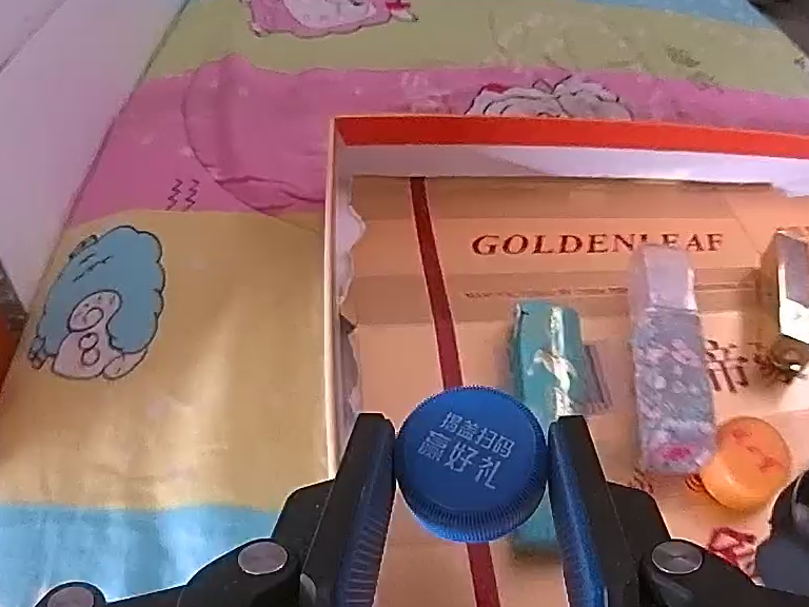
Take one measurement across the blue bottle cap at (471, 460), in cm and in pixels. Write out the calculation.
True span ≈ 3.0 cm
Edges: (471, 387), (471, 543)
Apparent span = 543 - 387 = 156 px
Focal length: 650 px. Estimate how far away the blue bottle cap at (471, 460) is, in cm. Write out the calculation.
Depth = focal length × true span / apparent span = 650 × 3.0 / 156 = 12.5 cm
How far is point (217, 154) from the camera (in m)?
0.278
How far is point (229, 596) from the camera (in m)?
0.069
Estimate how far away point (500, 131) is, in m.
0.267
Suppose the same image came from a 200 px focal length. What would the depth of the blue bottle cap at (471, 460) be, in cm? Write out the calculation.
Depth = focal length × true span / apparent span = 200 × 3.0 / 156 = 3.8 cm
